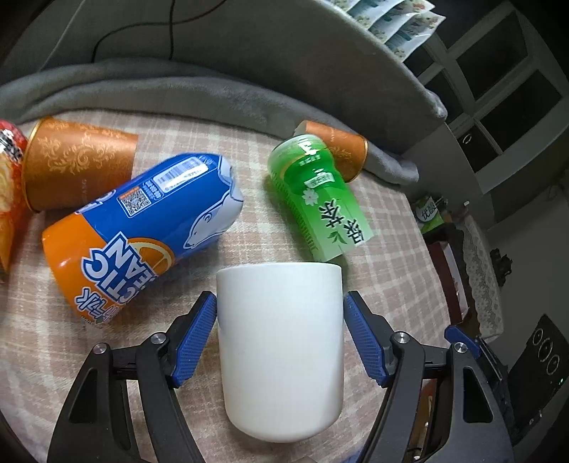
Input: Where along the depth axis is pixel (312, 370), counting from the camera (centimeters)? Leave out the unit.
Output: 8.3
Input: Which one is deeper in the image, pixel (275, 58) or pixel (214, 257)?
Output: pixel (275, 58)
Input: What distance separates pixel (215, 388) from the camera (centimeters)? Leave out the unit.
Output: 11.7
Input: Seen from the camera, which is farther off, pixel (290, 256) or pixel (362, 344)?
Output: pixel (290, 256)
